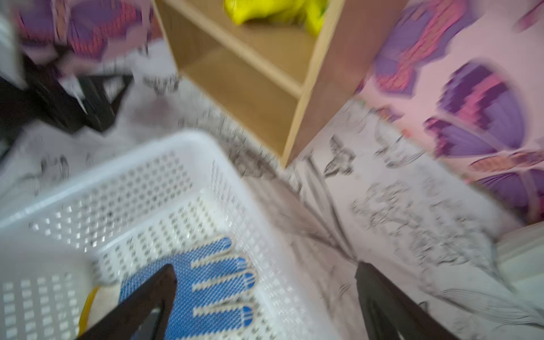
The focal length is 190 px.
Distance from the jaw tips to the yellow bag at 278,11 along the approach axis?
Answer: 21.8 centimeters more.
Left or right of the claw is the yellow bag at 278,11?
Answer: Right, no doubt.
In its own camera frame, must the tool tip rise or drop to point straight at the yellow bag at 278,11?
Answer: I'd say up.
